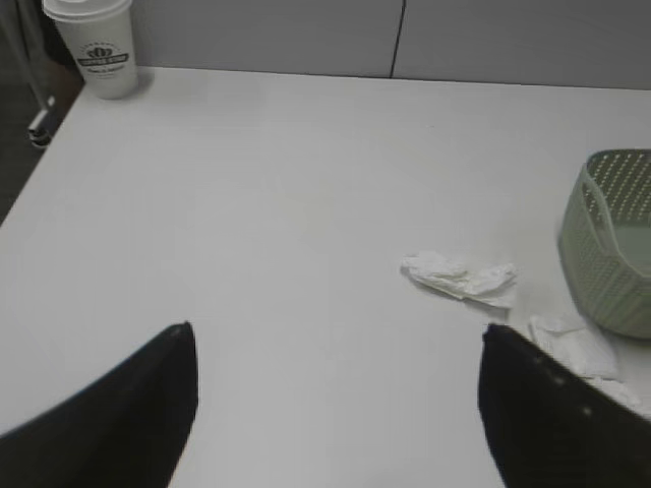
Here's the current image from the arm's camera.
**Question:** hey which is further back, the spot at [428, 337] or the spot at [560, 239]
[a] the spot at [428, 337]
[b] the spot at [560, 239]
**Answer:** [b] the spot at [560, 239]

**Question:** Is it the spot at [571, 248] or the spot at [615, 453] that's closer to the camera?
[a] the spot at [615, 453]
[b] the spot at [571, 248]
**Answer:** [a] the spot at [615, 453]

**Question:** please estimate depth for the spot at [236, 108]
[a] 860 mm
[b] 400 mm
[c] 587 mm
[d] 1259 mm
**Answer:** [c] 587 mm

